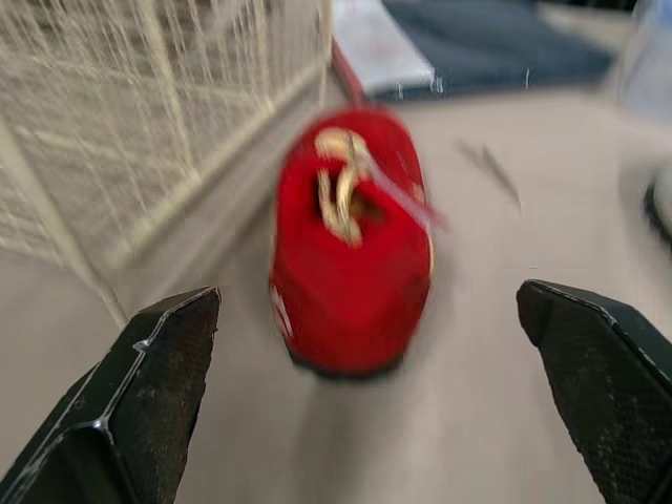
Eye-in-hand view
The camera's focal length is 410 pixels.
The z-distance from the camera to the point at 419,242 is 14.6 centimeters.
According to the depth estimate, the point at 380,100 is 29.5 centimeters from the camera.
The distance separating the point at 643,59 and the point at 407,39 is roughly 17.1 centimeters.
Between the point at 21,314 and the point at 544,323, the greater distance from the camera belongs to the point at 21,314.
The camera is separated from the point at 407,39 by 34.6 centimeters.
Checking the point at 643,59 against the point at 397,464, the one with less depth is the point at 397,464.
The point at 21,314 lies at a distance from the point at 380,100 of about 24.7 centimeters.
